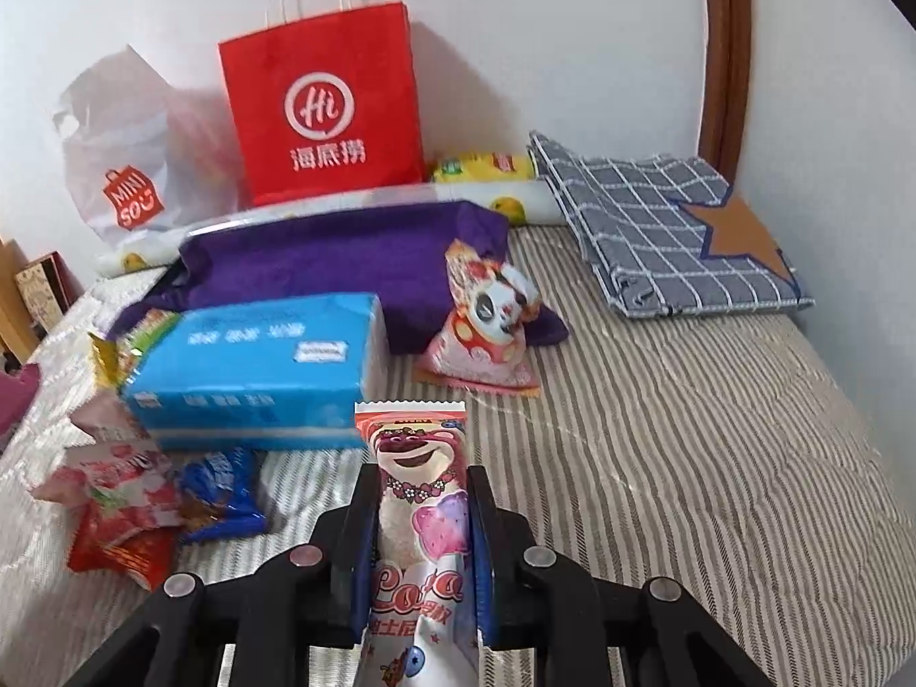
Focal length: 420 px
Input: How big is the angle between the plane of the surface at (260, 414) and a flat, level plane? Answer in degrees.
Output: 88
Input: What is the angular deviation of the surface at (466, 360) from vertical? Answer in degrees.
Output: 1
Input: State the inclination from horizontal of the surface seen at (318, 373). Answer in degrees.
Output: 10
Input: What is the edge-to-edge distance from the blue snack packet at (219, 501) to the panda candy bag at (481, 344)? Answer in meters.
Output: 0.116
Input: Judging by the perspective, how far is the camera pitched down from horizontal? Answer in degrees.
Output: 39
